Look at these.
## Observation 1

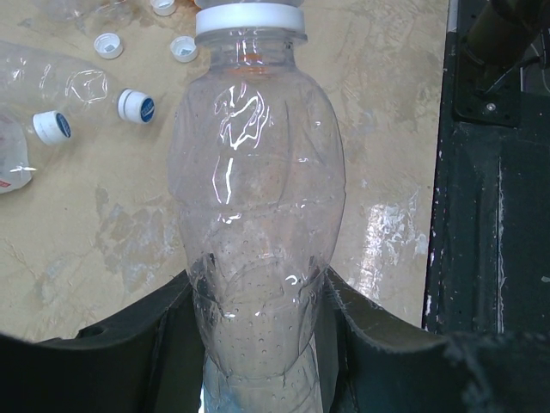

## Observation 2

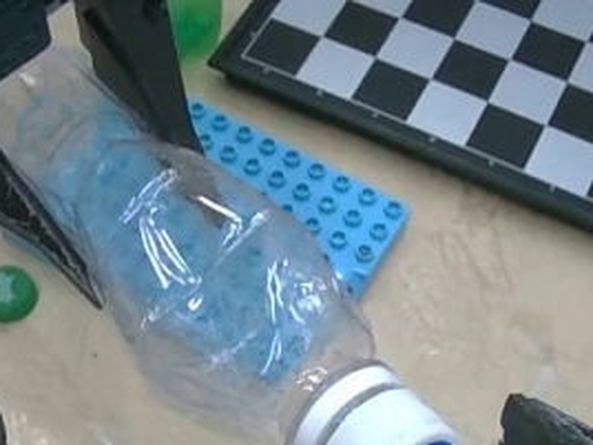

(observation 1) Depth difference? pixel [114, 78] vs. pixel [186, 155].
24.6 centimeters
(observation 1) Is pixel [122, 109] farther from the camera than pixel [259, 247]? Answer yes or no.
Yes
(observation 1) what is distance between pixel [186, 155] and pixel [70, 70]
31.7 centimeters
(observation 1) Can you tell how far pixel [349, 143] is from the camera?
35.9 centimeters
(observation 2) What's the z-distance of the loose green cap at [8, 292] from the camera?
44.8 centimeters
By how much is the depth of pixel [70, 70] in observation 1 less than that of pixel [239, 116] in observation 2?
20.7 centimeters
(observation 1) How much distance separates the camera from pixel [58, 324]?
29.6 centimeters
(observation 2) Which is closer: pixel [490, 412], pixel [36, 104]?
Pixel [36, 104]
